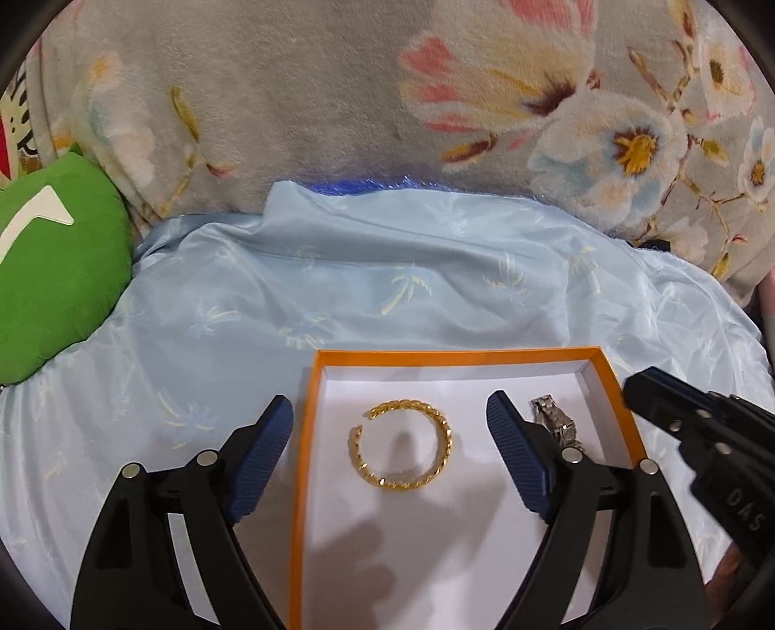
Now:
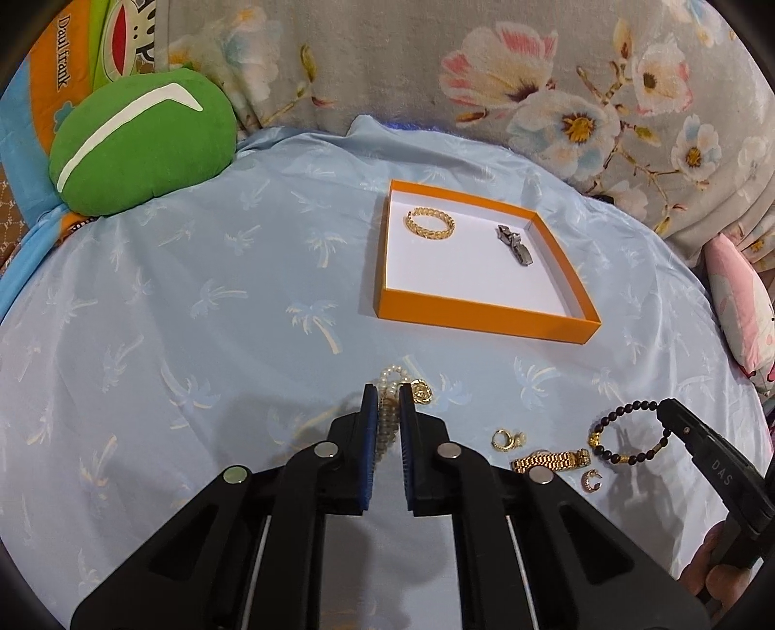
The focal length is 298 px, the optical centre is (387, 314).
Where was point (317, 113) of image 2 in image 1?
[221, 186]
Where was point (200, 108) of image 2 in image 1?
[70, 220]
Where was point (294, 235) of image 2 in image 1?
hidden
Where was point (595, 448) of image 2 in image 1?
out of view
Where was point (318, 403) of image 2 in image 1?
out of view
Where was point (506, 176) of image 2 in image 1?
[540, 263]
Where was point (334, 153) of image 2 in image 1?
[239, 267]
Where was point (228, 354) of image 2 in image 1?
out of view
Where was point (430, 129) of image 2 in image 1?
[399, 184]
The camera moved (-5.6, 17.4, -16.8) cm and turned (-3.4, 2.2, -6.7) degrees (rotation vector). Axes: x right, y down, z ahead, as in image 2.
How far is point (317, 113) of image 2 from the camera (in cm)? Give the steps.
Match in image 1: (221, 186)
Lens distortion: too large to triangulate
Depth ≈ 42.9 cm
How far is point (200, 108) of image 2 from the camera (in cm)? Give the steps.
Match in image 1: (70, 220)
Lens distortion: too large to triangulate
Depth ≈ 32.7 cm
